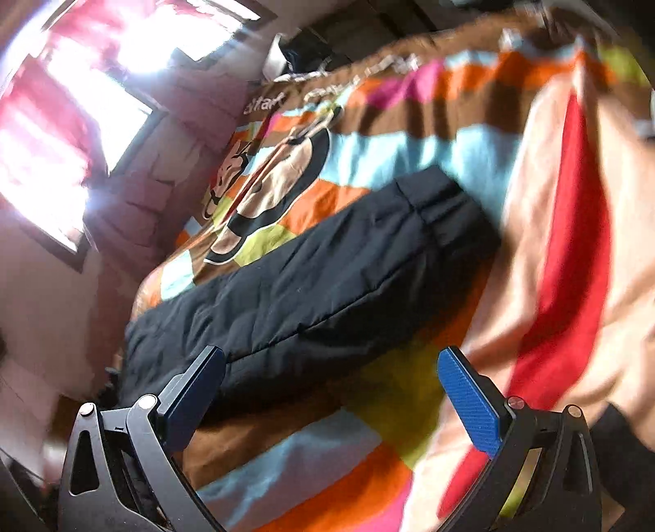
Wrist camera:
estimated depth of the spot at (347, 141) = 0.30 meters
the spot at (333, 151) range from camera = 0.31 meters
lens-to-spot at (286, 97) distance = 0.77 meters
